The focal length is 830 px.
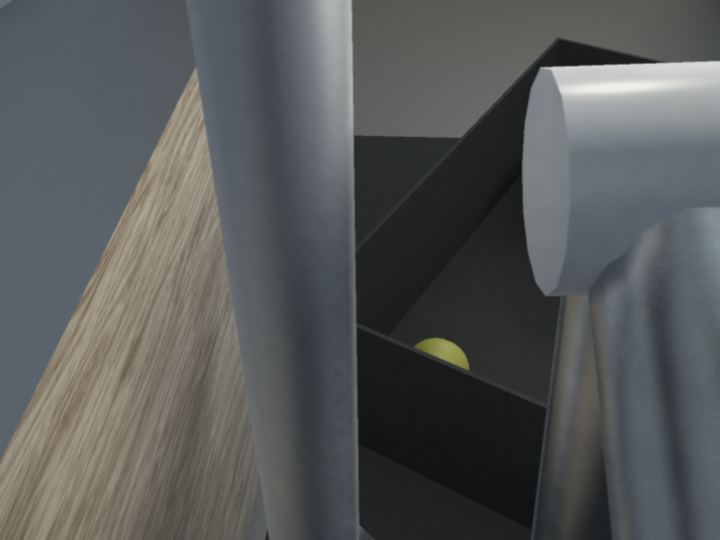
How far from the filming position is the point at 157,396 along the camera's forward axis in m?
0.994

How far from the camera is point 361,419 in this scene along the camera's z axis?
2.664 ft

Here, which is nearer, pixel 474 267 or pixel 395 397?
pixel 395 397

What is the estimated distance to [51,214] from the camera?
226.2 cm

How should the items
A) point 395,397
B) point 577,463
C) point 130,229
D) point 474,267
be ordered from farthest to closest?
point 474,267 → point 130,229 → point 395,397 → point 577,463

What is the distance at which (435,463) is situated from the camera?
30.93 inches

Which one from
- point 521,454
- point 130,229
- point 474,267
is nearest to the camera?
point 521,454

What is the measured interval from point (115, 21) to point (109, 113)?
0.694 m

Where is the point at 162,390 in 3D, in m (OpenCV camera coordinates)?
(-0.239, 0.146, 1.010)

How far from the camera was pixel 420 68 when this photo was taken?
280.7 centimetres

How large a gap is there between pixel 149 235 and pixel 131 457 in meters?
0.247

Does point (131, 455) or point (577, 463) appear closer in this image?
point (577, 463)

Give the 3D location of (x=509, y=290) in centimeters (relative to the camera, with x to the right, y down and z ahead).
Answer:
(18.0, 2.4, 99.9)

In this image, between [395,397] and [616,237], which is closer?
[616,237]

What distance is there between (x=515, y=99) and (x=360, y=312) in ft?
1.228

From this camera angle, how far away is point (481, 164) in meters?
1.021

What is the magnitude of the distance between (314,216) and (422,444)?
0.494 meters

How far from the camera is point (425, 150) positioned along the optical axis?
4.052 feet

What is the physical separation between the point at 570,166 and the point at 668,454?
110mm

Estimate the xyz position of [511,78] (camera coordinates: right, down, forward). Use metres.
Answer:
(0.498, -0.628, 2.737)

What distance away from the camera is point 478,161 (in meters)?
1.010

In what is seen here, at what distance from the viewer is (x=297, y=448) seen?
0.424m

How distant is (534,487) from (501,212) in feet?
1.550
